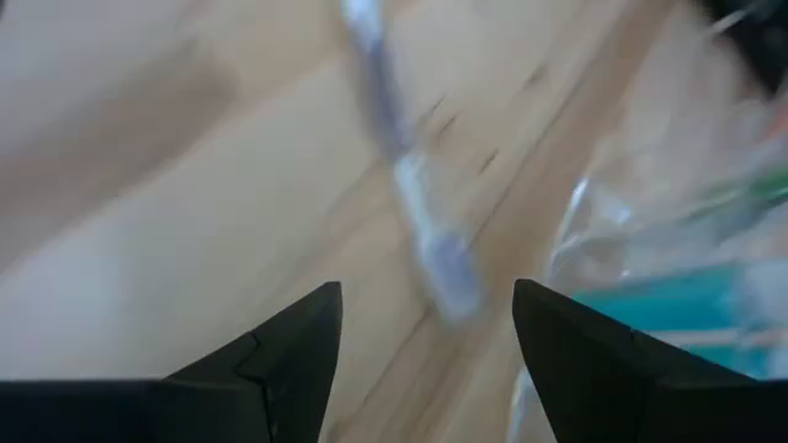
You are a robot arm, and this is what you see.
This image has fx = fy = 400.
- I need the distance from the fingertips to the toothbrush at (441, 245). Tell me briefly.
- The fingertips are 6.5 cm from the toothbrush at (441, 245).
